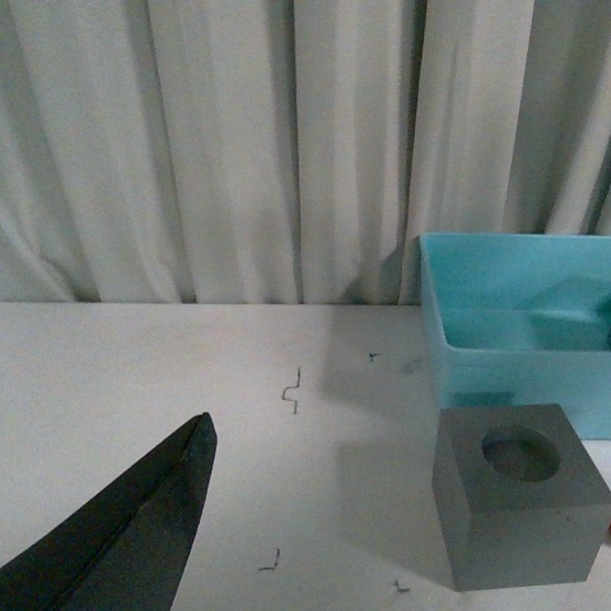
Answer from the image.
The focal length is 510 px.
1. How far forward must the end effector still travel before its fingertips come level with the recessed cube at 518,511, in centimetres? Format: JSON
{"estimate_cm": 11.6}
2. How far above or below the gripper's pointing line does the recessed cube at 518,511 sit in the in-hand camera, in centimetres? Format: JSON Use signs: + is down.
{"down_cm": 17.4}
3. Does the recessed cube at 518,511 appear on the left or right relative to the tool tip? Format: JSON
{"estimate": "right"}
